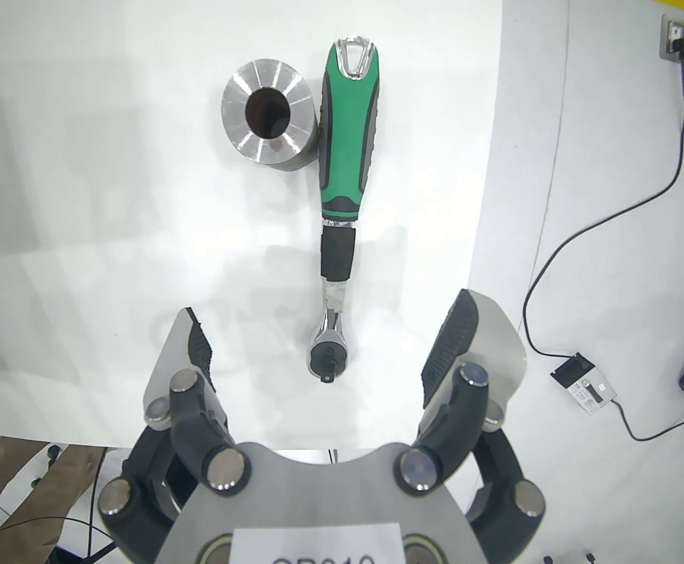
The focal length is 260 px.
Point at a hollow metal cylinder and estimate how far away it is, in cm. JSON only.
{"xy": [267, 104], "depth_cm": 11.6}
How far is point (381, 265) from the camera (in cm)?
18.2
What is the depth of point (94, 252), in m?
0.177
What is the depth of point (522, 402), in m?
0.980
